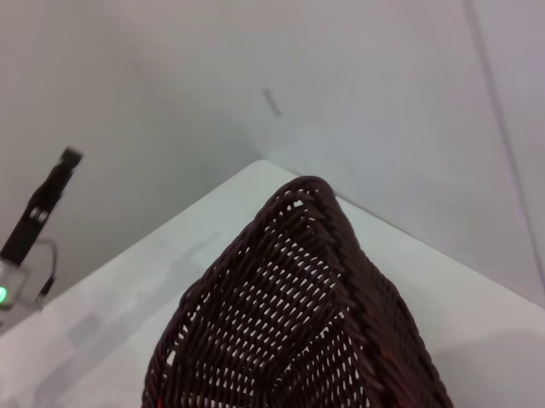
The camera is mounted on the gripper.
Is the surface at (381, 235) nearer the camera than the surface at (474, 125) is? (Y/N) N
